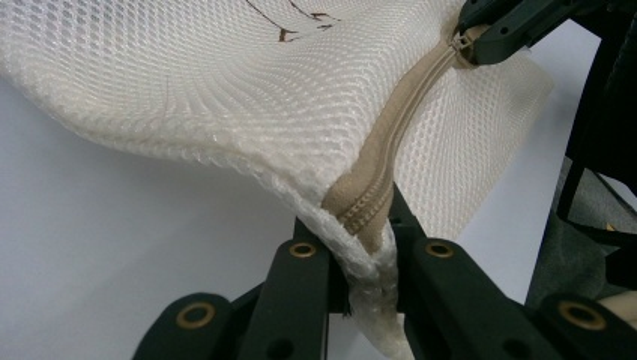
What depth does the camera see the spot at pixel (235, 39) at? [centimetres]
16.7 cm
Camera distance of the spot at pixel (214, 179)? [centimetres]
11.9 cm
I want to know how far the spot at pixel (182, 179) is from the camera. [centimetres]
11.5 cm
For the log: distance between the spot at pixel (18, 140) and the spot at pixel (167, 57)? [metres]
0.062 m
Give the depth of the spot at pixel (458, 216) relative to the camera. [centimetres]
14.7 cm
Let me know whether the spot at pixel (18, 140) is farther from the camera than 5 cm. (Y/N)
Y
